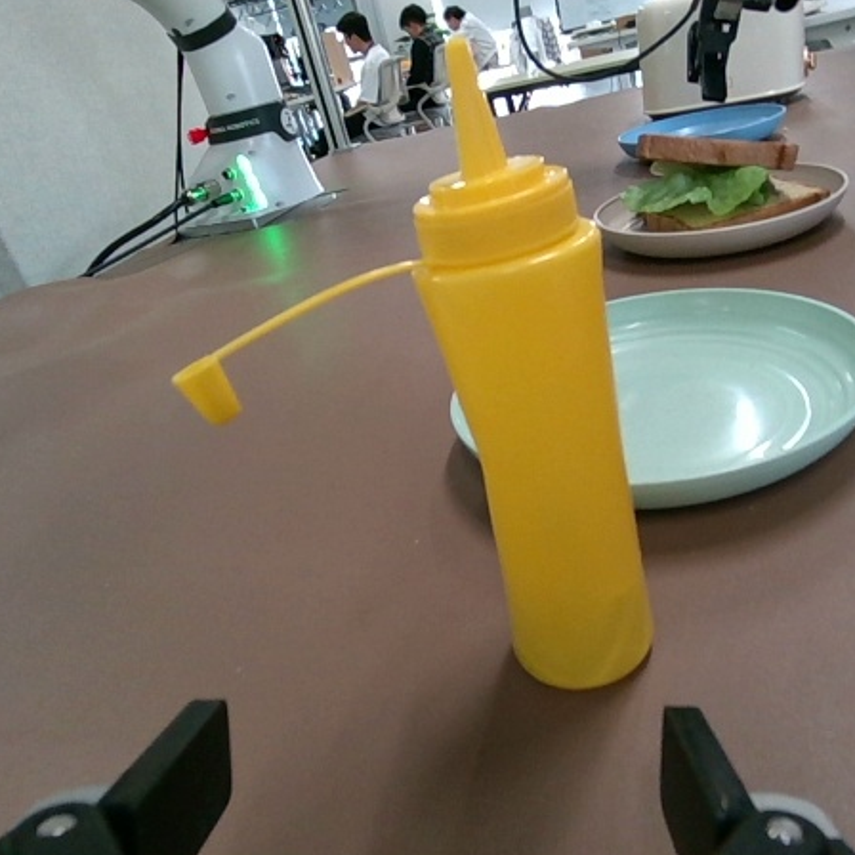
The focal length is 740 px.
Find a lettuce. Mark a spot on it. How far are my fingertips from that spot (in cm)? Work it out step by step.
Where the fingertips would meet: at (452, 720), depth ≈ 16.4 cm
Lettuce: at (722, 189), depth ≈ 55.0 cm
Forward = object depth - fingertip depth = 55.0 - 16.4 = 38.6 cm
Right of the fingertips ≈ 17.6 cm
Down from the fingertips ≈ -25.6 cm
Distance = √(forward² + right² + down²) = √(38.6² + 17.6² + (-25.6)²) = 49.5 cm
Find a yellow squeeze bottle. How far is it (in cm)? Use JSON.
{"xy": [506, 275], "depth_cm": 16.0}
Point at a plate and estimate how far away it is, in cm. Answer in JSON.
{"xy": [739, 382], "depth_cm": 36.0}
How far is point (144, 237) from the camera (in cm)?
119.3
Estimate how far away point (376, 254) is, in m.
0.760
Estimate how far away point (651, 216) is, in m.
0.572
